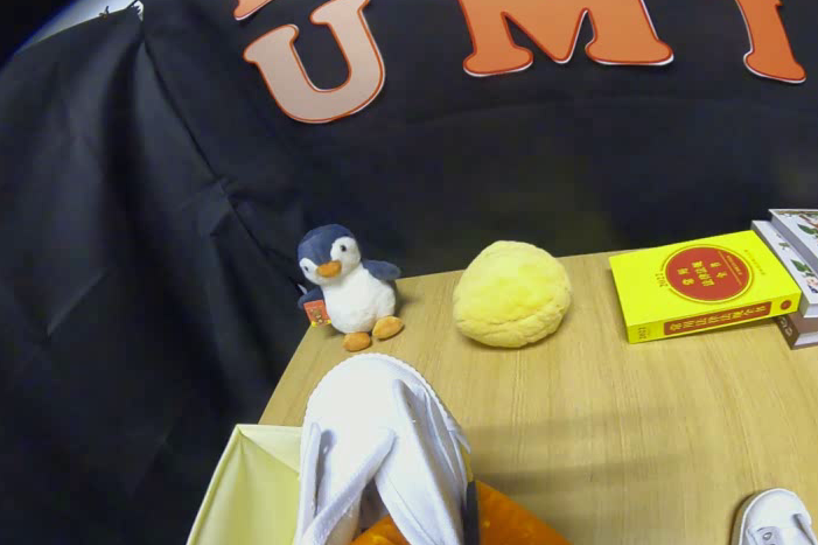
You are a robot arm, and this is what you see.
1. From the camera's view, which side of the toy penguin should you push, right or left, to slide it away from the yellow book?
right
2. To set a sponge in the opposite half of the image from the yellow book, should the robot put it in the left or right half?
left
